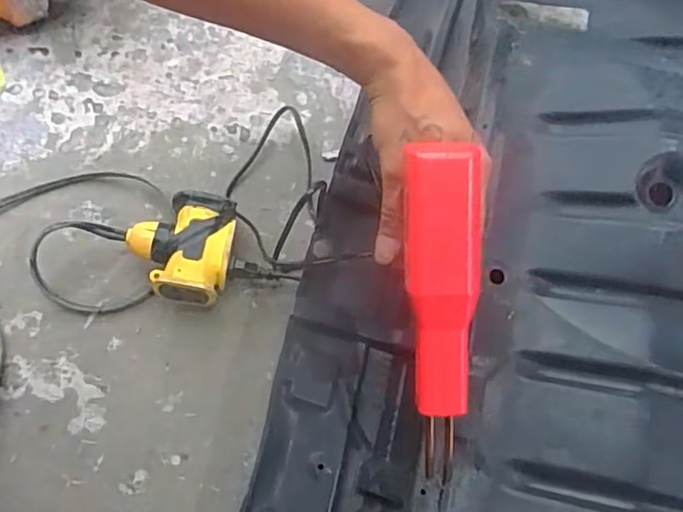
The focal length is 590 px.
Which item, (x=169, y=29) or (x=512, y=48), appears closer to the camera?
(x=512, y=48)

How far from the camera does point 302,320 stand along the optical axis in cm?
45.7

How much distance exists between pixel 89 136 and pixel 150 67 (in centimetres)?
9.2

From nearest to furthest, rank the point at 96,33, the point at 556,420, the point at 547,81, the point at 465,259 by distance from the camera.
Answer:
the point at 465,259, the point at 556,420, the point at 547,81, the point at 96,33

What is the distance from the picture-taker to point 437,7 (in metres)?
0.585

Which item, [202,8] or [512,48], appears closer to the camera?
[202,8]

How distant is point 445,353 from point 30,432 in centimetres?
33.3

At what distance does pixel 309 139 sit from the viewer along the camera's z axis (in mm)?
561

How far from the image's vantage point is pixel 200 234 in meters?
0.473

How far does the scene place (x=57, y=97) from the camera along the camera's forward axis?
56.4cm

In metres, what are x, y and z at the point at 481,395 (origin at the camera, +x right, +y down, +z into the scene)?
(0.105, 0.105, 0.444)

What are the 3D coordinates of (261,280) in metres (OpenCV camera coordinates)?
(-0.068, 0.021, 0.507)

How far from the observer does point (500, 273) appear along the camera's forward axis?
0.476 m

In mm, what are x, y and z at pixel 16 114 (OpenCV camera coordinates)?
(-306, -133, 557)

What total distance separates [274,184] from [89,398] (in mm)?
238

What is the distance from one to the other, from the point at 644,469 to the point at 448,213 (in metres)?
0.234

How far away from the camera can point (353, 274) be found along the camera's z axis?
472 millimetres

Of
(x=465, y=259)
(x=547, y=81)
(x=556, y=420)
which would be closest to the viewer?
(x=465, y=259)

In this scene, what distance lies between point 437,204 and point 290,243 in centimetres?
21.0

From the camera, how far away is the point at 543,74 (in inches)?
20.50

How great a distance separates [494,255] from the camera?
48.1 cm

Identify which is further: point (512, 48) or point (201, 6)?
point (512, 48)

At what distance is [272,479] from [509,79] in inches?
15.14
